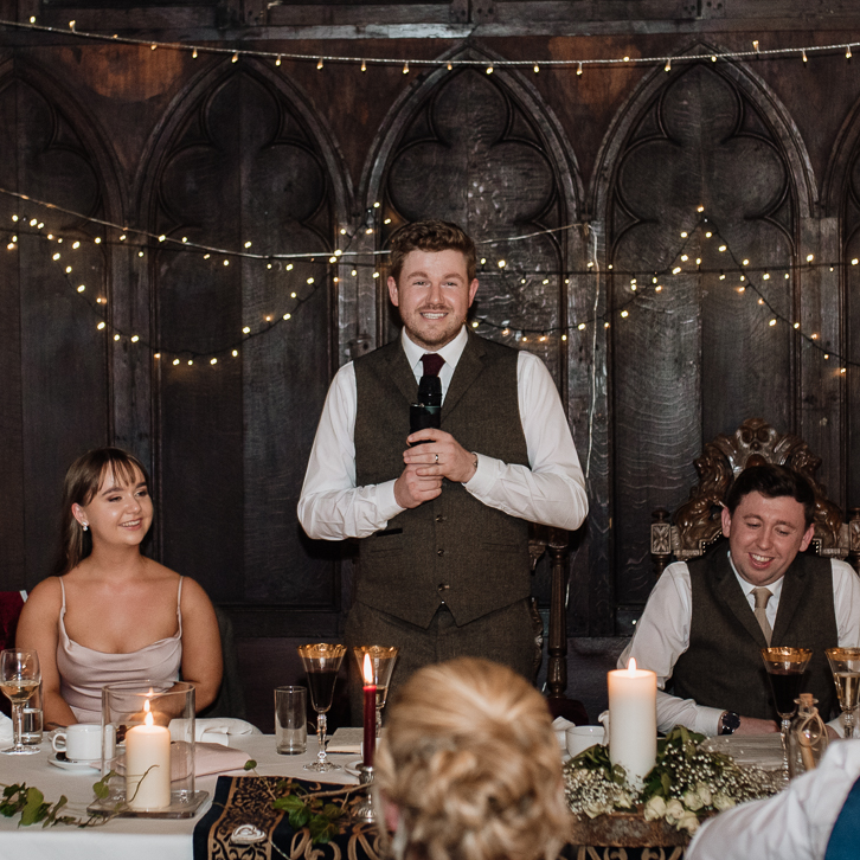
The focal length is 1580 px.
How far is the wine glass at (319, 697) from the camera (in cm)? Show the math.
Edges: (314, 642), (330, 764)
True span ≈ 23.4 cm
Span in the image = √((330 − 314)² + (764 − 642)²) = 123 px
Depth = focal length × true span ÷ span in the image = 1580 × 23.4 ÷ 123 = 300.6 cm
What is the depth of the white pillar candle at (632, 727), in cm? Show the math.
Edges: (632, 668), (632, 785)
True span ≈ 20.3 cm
Span in the image = 785 − 668 = 117 px
Depth = focal length × true span ÷ span in the image = 1580 × 20.3 ÷ 117 = 274.1 cm
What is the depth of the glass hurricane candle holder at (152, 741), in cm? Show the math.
Edges: (149, 684), (149, 815)
True span ≈ 23.6 cm
Span in the image = 815 − 684 = 131 px
Depth = focal length × true span ÷ span in the image = 1580 × 23.6 ÷ 131 = 284.6 cm
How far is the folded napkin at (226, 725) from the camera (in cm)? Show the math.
Edges: (198, 724), (262, 733)
True span ≈ 14.0 cm
Span in the image = √((262 − 198)² + (733 − 724)²) = 65 px
Depth = focal length × true span ÷ span in the image = 1580 × 14.0 ÷ 65 = 340.3 cm
